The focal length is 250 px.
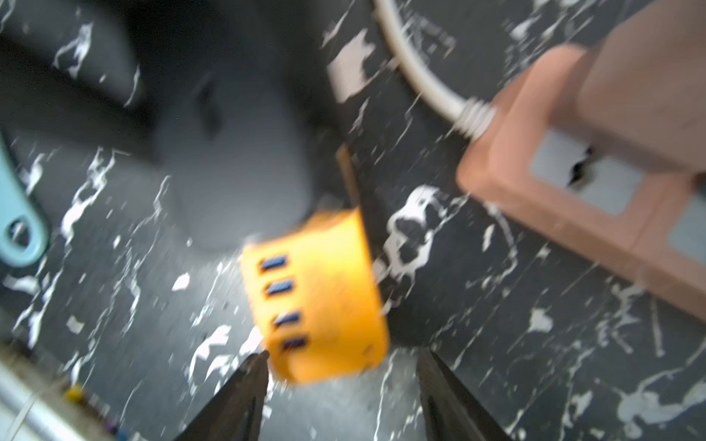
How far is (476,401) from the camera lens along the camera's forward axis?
0.229 ft

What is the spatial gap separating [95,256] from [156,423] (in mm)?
94

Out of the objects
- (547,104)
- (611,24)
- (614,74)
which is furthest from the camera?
(611,24)

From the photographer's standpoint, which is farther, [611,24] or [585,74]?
[611,24]

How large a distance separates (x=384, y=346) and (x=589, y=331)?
104 millimetres

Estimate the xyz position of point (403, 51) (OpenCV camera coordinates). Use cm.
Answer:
(2.3, -7.4, 11.9)

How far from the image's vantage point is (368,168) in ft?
0.410

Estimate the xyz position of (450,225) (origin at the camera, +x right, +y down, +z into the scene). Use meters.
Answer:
(0.047, 0.002, 0.123)

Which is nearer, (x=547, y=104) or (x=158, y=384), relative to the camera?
(x=547, y=104)

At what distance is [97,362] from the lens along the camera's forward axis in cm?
13.5

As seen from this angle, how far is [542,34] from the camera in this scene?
12.0cm

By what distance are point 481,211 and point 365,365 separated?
0.278 feet

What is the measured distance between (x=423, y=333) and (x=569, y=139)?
9.5 centimetres

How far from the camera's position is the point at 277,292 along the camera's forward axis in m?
0.089

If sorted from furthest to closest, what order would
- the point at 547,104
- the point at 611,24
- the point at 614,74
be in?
the point at 611,24 > the point at 547,104 > the point at 614,74

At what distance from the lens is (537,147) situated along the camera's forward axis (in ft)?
0.296

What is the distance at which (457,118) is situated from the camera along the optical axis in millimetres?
113

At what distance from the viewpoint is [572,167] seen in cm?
9.0

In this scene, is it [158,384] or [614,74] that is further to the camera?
[158,384]

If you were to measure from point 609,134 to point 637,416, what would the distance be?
12.8cm

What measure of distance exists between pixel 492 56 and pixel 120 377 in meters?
0.251

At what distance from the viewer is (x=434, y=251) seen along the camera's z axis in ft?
0.406

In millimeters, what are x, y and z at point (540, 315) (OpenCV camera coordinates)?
(89, 42, 121)
